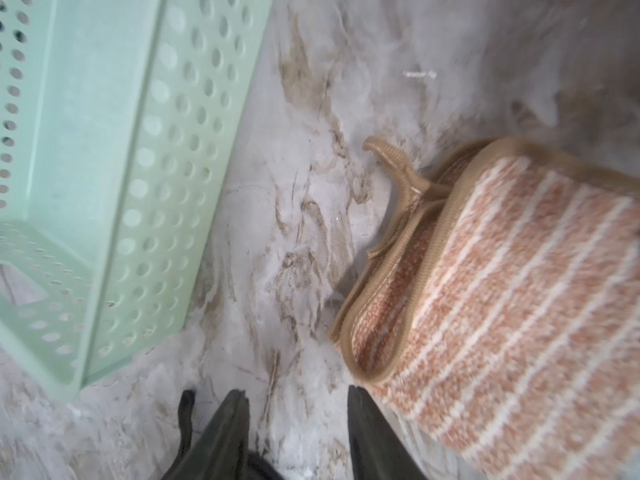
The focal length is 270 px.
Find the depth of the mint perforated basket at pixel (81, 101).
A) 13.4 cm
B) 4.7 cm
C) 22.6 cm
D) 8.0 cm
C)
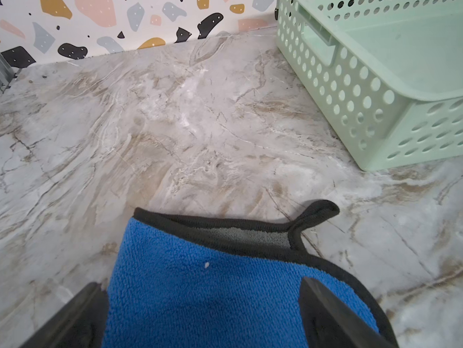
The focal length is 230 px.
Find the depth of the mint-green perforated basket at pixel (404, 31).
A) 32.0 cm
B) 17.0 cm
A)
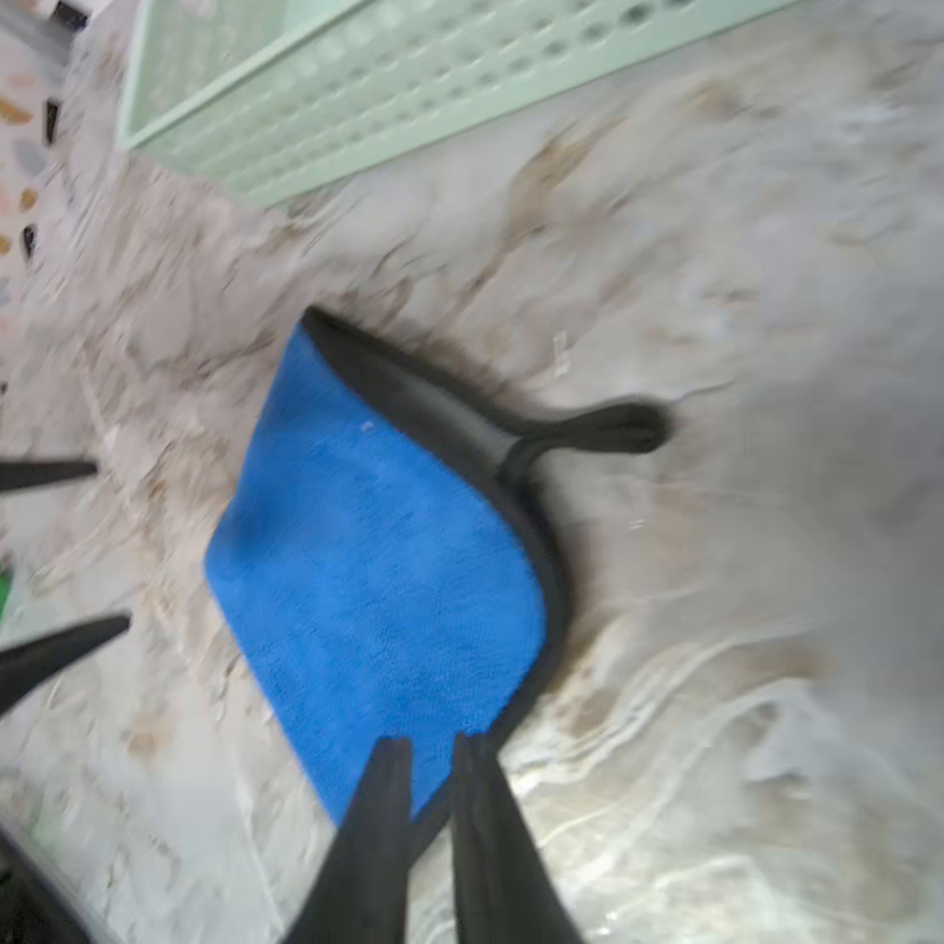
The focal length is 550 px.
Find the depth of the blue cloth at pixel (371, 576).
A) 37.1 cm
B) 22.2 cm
B)
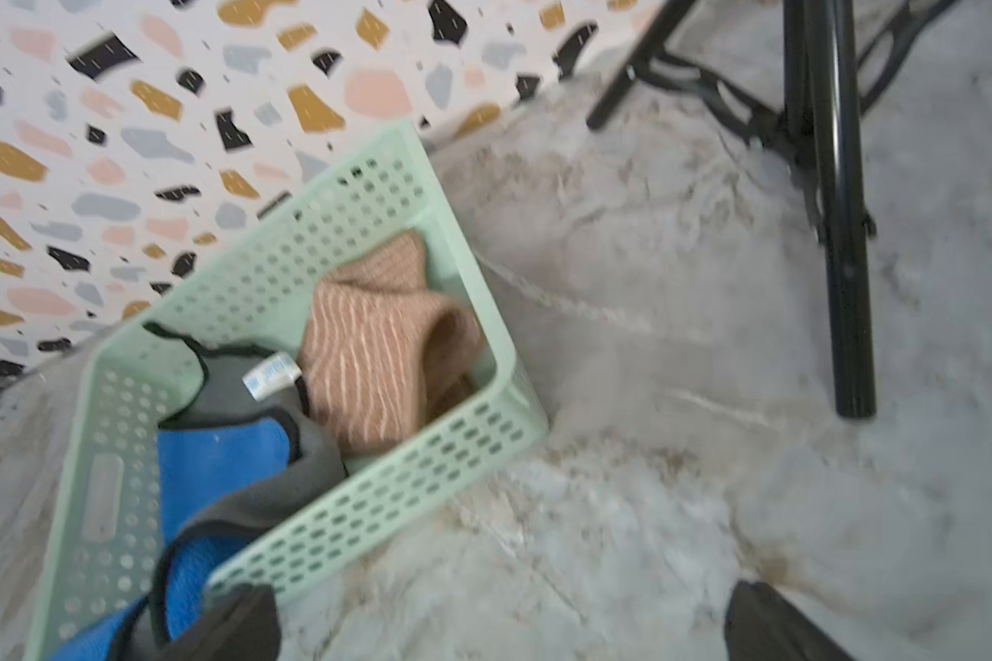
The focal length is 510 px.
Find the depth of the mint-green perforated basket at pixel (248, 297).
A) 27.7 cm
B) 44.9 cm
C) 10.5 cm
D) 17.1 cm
B)
